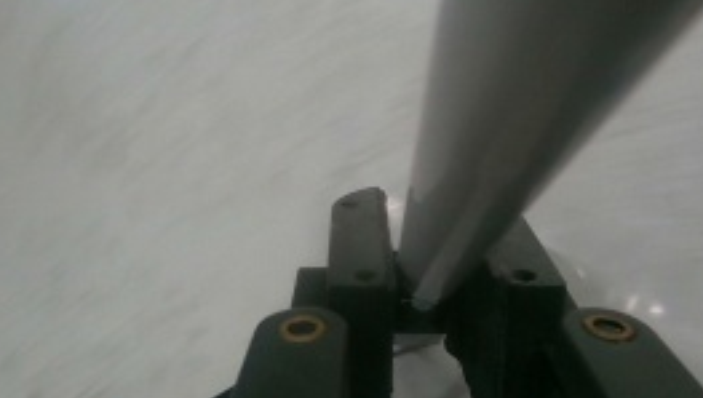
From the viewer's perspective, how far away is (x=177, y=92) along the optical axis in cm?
18.8

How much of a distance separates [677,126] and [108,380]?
0.515 ft

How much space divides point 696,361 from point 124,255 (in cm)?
15.1

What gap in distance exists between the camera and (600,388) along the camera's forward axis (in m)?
0.059

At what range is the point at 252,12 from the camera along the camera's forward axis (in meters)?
0.181

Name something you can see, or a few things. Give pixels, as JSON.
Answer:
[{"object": "grey marker", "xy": [549, 57]}]

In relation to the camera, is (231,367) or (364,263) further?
(231,367)

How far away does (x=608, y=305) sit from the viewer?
105 millimetres

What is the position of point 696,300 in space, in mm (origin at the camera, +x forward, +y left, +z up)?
(98, -60, -18)

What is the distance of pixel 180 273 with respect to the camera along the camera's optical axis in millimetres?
163

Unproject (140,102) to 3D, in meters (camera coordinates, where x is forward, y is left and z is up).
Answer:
(0.196, 0.070, 0.032)

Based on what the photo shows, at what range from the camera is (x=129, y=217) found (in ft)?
0.595

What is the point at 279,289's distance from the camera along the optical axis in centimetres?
14.4

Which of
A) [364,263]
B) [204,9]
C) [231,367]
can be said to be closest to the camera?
[364,263]

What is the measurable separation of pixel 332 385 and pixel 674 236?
7.5 centimetres

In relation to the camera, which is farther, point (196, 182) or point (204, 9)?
point (204, 9)

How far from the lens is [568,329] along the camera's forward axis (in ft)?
0.228
